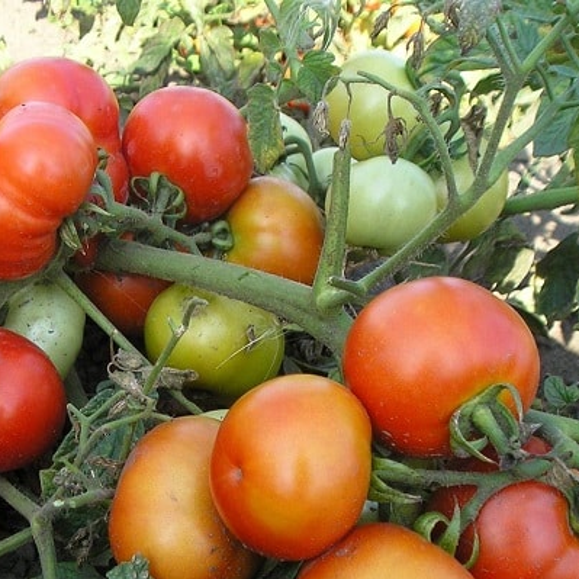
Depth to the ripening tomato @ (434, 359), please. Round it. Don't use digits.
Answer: Seventeen inches.
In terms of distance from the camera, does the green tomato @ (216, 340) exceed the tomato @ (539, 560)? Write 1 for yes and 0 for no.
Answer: 1
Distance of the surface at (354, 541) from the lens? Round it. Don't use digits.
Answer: Eighteen inches.
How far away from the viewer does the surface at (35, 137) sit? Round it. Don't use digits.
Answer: Twenty inches.
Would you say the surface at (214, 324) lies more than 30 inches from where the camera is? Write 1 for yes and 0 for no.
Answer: 0
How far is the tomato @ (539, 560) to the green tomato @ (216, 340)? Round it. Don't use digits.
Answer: Seven inches.
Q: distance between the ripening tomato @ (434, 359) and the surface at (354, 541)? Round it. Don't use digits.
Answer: Three inches.
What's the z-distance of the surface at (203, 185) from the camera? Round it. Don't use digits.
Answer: Twenty-three inches.
